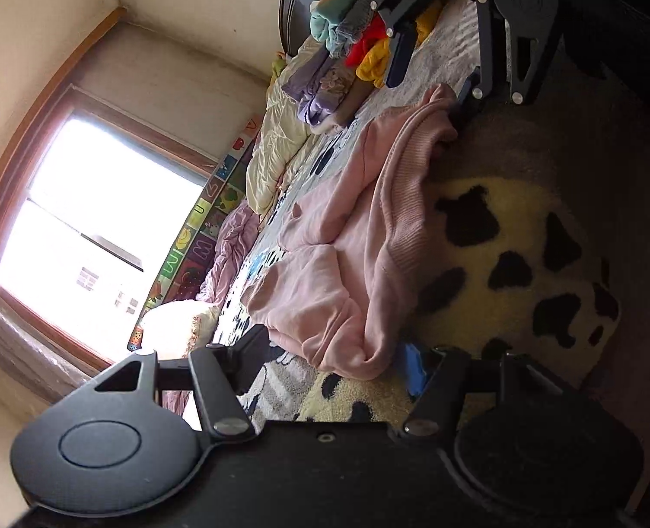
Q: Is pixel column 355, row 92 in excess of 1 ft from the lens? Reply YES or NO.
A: YES
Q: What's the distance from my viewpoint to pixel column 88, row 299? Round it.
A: 6 ft
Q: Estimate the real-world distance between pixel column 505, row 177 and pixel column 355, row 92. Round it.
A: 2 ft
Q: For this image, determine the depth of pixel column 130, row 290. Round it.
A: 6 ft
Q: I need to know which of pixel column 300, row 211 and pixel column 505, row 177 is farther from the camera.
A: Pixel column 300, row 211
